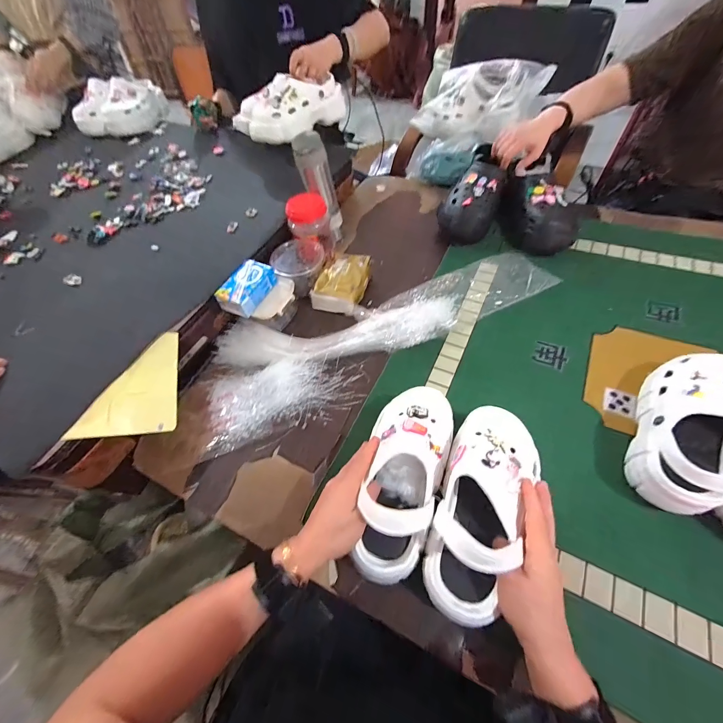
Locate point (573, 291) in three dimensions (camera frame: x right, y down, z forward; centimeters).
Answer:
(42.5, -14.0, 66.1)

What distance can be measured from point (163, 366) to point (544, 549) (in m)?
0.59

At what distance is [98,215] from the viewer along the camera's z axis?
0.78 metres

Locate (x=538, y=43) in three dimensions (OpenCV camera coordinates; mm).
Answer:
(543, -979, 1014)

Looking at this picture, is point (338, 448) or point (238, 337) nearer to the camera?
point (338, 448)

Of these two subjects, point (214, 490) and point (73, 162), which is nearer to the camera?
point (214, 490)

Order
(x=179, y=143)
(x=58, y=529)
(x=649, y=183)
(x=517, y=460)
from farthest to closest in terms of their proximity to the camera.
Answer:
(x=179, y=143), (x=649, y=183), (x=58, y=529), (x=517, y=460)

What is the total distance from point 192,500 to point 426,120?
1.15 metres

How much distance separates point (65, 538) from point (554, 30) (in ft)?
5.75

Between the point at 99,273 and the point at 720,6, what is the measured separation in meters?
1.41

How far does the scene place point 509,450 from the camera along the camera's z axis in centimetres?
41.0

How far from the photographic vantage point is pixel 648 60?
76.1 centimetres

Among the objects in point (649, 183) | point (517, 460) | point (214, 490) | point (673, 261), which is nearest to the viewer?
point (517, 460)

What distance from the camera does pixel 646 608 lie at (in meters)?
0.39

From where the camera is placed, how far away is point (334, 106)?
33.88 inches

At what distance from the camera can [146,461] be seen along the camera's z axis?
55.0 centimetres

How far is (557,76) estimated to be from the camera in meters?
1.05

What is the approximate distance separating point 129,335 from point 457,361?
27.49 inches

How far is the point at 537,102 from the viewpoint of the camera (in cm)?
94.5

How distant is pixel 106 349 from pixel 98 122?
803 mm

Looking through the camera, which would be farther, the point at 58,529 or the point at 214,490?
the point at 58,529

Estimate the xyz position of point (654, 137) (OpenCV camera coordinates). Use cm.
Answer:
(79.1, -60.4, 89.0)

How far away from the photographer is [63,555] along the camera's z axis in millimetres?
584
